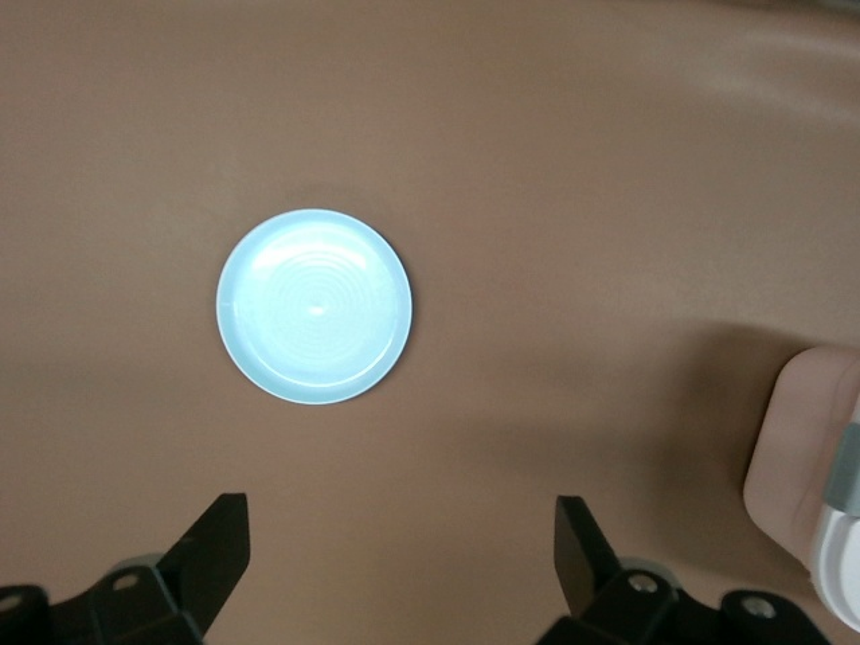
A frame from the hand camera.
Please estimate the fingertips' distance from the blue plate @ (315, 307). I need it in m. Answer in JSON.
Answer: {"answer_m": 0.367}
